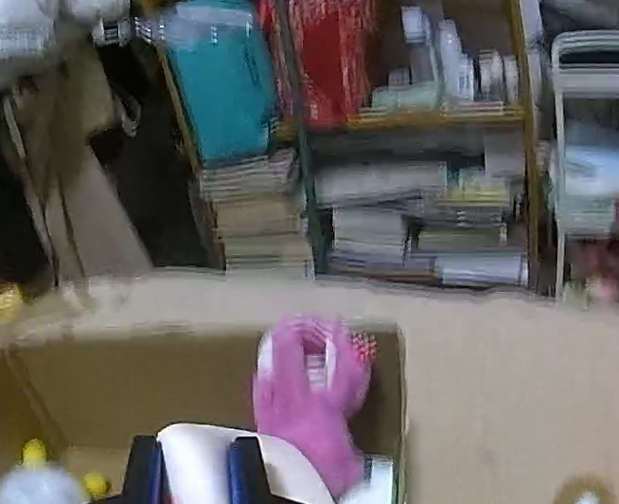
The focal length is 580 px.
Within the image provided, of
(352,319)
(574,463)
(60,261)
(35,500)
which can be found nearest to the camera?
(35,500)

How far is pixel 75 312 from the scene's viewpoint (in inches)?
24.08

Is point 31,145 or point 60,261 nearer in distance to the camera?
point 31,145

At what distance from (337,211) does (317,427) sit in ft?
3.157

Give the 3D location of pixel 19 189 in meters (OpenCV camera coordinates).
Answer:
(-0.590, -0.138, 1.095)

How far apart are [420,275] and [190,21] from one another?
2.187 feet

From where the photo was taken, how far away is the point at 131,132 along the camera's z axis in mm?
1233

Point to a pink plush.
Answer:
[310,406]

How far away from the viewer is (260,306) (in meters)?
0.557

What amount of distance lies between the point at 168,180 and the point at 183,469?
48.19 inches

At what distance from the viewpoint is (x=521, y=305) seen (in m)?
0.494

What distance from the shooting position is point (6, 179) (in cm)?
105.9

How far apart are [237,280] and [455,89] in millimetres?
675

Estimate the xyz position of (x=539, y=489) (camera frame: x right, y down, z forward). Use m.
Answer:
(0.146, 0.138, 0.317)

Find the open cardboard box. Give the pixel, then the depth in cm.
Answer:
(102,369), 33.2 cm

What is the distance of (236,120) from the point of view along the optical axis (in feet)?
3.581

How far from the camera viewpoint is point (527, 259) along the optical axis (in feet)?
3.645

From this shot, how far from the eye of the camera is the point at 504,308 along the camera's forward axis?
493 millimetres

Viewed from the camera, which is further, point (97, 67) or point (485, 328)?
point (97, 67)
